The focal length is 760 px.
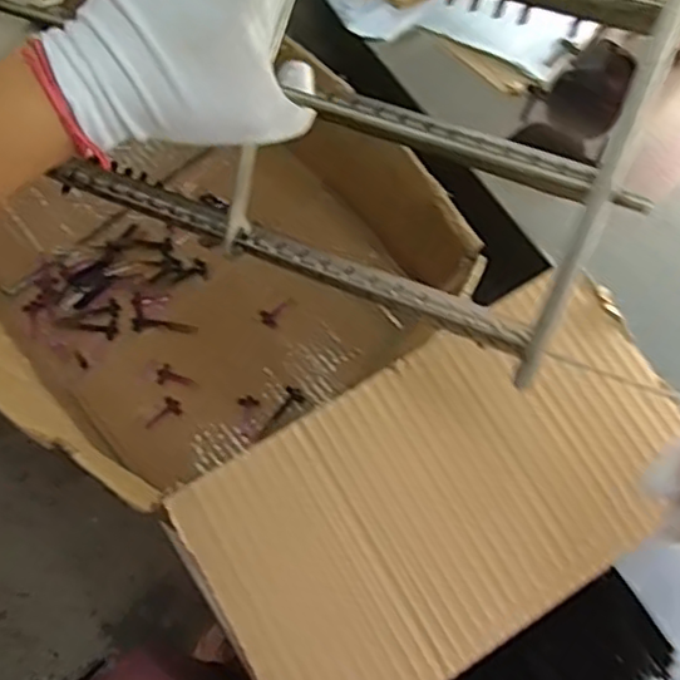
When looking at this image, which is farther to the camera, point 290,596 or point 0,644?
point 0,644

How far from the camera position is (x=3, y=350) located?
528 millimetres

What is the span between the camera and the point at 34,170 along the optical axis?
298mm

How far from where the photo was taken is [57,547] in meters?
1.28

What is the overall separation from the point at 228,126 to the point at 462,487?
22.5 cm

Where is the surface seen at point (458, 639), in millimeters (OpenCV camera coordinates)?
(59, 148, 392)

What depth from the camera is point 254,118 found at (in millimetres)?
307

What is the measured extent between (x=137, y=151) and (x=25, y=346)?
0.18m

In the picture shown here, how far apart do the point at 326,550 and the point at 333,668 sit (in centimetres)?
5.4

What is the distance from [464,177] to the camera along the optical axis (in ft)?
1.65

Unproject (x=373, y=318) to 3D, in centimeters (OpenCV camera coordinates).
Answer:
(2.5, -1.8, 58.8)

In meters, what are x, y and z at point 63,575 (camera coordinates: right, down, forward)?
(-0.456, 0.383, 1.275)

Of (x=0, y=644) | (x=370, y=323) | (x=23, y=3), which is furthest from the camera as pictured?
(x=0, y=644)

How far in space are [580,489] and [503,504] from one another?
42mm

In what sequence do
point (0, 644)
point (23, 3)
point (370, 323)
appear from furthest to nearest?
point (0, 644) → point (370, 323) → point (23, 3)

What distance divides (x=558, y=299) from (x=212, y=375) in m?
0.35

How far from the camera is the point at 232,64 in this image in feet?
0.96

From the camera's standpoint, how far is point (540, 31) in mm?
533

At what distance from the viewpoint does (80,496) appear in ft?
4.25

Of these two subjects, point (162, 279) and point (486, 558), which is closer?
point (486, 558)

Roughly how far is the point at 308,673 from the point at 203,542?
0.08 metres

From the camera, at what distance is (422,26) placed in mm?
532
